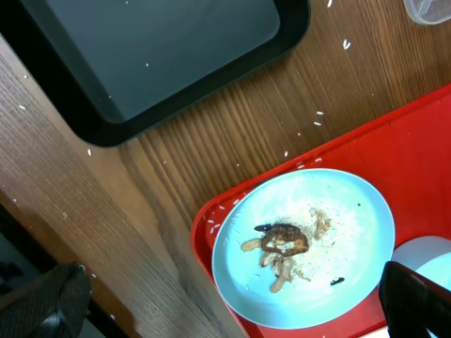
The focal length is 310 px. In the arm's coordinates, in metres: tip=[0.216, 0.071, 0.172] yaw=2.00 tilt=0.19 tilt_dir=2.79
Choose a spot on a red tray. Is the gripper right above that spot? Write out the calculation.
Red tray: at (431, 150)
Spot straight below the gripper: (206, 140)
Error right in the image ≈ 0.223 m
Error up in the image ≈ -0.013 m
Image right, in the arm's axes = (cos(yaw), sin(yaw)) = (cos(2.00), sin(2.00)) = (-0.416, 0.909)
Image up, in the arm's axes = (-sin(yaw), cos(yaw)) = (-0.909, -0.416)
Move = error right × image right + error up × image up = 0.223 × (-0.416, 0.909) + (-0.013) × (-0.909, -0.416) = (-0.081, 0.208) m
Target = tip + move = (0.216, 0.071) + (-0.081, 0.208) = (0.135, 0.279) m
Length of the move = √((-0.081)² + 0.208²) = 0.223 m
Lined up (within 0.02 m)? 0.223 ≥ 0.02, so no
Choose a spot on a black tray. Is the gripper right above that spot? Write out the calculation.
Black tray: at (105, 123)
Spot straight below the gripper: (206, 140)
Error right in the image ≈ -0.083 m
Error up in the image ≈ 0.018 m
Image right, in the arm's axes = (cos(yaw), sin(yaw)) = (cos(2.00), sin(2.00)) = (-0.416, 0.909)
Image up, in the arm's axes = (-sin(yaw), cos(yaw)) = (-0.909, -0.416)
Move = error right × image right + error up × image up = -0.083 × (-0.416, 0.909) + 0.018 × (-0.909, -0.416) = (0.018, -0.083) m
Target = tip + move = (0.216, 0.071) + (0.018, -0.083) = (0.234, -0.012) m
Length of the move = √(0.018² + (-0.083)²) = 0.085 m
Lined up (within 0.02 m)? 0.085 ≥ 0.02, so no
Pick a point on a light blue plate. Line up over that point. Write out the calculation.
Light blue plate: at (297, 308)
Spot straight below the gripper: (206, 140)
Error right in the image ≈ 0.096 m
Error up in the image ≈ -0.188 m
Image right, in the arm's axes = (cos(yaw), sin(yaw)) = (cos(2.00), sin(2.00)) = (-0.416, 0.909)
Image up, in the arm's axes = (-sin(yaw), cos(yaw)) = (-0.909, -0.416)
Move = error right × image right + error up × image up = 0.096 × (-0.416, 0.909) + (-0.188) × (-0.909, -0.416) = (0.131, 0.165) m
Target = tip + move = (0.216, 0.071) + (0.131, 0.165) = (0.347, 0.236) m
Length of the move = √(0.131² + 0.165²) = 0.211 m
Lined up before moving (within 0.02 m)? 0.211 ≥ 0.02, so no
